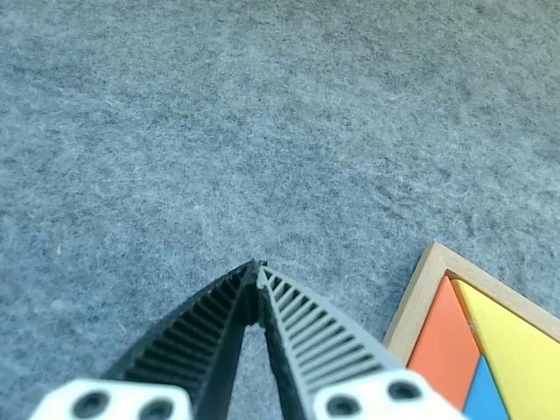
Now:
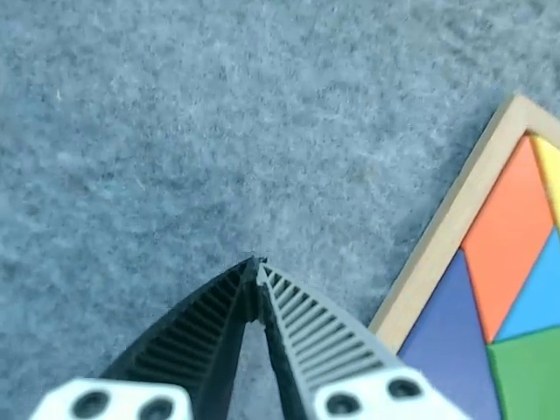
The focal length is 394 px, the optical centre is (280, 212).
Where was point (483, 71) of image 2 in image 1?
[409, 223]
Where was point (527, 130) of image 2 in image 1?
[447, 271]
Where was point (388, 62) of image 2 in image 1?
[333, 217]
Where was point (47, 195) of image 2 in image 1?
[36, 335]
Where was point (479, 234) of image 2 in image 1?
[419, 362]
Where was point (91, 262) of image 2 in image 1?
hidden
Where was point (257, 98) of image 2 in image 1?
[228, 246]
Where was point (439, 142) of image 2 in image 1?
[379, 282]
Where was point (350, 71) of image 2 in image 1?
[303, 224]
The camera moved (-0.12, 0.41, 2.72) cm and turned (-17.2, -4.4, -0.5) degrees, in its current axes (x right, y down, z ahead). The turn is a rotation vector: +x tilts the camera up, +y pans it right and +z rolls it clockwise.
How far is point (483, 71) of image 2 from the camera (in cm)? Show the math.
Match in image 1: (409, 223)
Lens distortion: small
With the camera's turn undone = (409, 223) rotated by (17.2, 4.4, 0.5) degrees = (450, 102)
Shift in x = 450 - 483 = -33 px
Pixels from centre = 450 - 280 = 170 px
Depth = (focal length * move right - pixels from centre * move ahead) / shift = (394 * (-0.12) - 170 * 2.72) / (-33) = (-47.28 - 462.4) / (-33) = -509.68 / (-33) = 15.4 cm
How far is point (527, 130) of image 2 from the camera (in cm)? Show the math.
Match in image 1: (447, 271)
Lens distortion: small
With the camera's turn undone = (447, 271) rotated by (17.2, 4.4, 0.5) degrees = (484, 153)
Shift in x = 484 - 527 = -43 px
Pixels from centre = 484 - 280 = 204 px
Depth = (focal length * move right - pixels from centre * move ahead) / shift = (394 * (-0.12) - 204 * 2.72) / (-43) = (-47.28 - 554.88) / (-43) = -602.16 / (-43) = 14.0 cm
